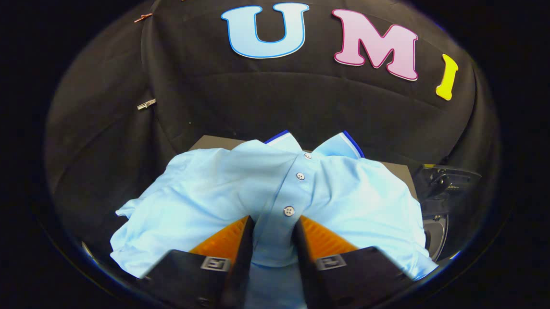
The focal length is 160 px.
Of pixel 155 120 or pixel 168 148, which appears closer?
pixel 155 120

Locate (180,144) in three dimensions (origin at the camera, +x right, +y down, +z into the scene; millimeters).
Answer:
(-550, -68, 802)

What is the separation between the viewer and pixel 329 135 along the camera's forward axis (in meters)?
0.67

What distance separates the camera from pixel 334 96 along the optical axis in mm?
541

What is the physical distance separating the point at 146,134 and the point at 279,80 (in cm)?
72.1

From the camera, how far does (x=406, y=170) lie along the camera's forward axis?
184 mm

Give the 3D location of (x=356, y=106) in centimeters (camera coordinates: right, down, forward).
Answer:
(33.0, -22.2, 54.7)

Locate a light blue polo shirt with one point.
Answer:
[212,191]

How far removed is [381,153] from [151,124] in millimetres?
1203

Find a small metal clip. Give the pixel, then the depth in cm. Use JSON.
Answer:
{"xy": [146, 104], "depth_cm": 54.9}

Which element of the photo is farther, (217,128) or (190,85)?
(217,128)

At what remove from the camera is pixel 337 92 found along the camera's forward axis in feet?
1.74

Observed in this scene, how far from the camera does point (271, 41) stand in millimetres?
419

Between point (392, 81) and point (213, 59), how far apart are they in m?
0.72

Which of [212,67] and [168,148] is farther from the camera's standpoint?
[168,148]

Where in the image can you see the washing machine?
(436, 201)

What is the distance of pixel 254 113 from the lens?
0.66m

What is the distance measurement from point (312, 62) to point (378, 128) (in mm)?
422

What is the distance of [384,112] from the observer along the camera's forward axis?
52.8 cm

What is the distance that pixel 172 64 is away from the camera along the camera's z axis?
0.50m
